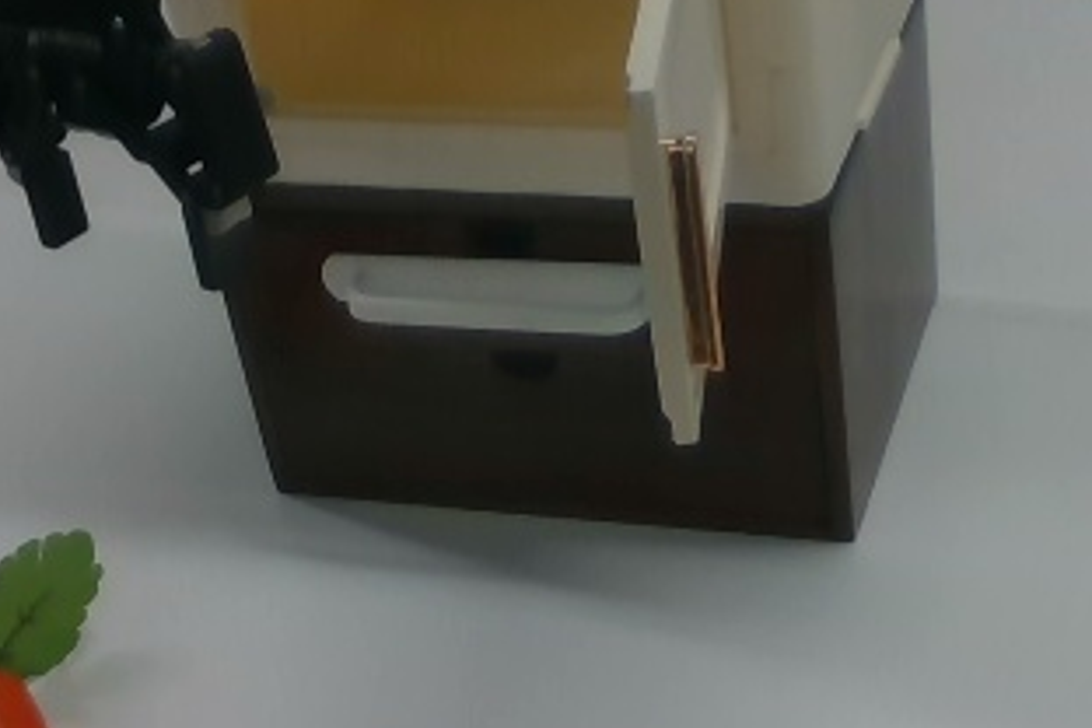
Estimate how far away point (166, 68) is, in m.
0.79
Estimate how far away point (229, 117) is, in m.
0.78
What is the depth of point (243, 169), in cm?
79.4
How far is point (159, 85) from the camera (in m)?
0.81
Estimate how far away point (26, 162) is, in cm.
85.9
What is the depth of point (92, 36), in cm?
79.0
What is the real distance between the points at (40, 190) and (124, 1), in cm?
12.1
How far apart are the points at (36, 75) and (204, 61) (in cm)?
7.9
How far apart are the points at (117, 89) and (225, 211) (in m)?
0.06
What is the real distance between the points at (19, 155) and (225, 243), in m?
0.10
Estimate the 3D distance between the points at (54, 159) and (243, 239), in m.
0.10
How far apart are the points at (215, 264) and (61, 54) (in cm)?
9.8
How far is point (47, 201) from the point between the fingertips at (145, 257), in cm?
4.9
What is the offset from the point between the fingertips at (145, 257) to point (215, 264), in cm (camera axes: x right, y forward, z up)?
3.5, -3.7, -0.5
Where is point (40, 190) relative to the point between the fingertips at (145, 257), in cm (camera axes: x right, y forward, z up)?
-4.4, 0.5, 2.7
